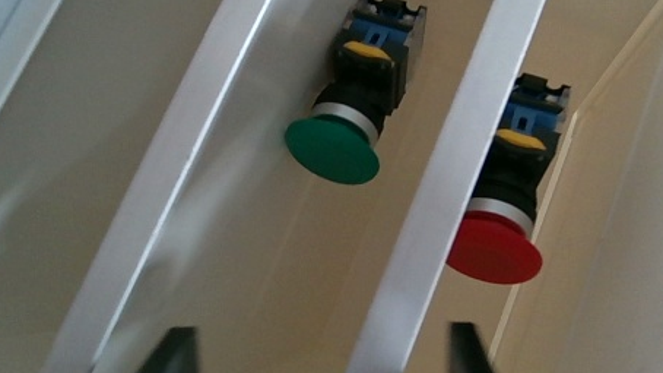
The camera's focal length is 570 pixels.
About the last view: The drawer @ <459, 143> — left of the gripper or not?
No

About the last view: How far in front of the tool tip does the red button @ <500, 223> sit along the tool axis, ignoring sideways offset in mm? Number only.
54

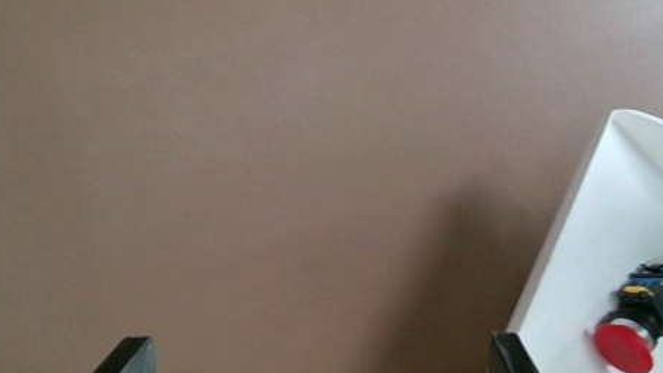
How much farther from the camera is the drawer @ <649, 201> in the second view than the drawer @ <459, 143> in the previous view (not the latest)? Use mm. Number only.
284

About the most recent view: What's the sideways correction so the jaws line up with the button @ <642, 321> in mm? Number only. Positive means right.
193

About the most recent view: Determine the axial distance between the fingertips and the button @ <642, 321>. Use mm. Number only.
196

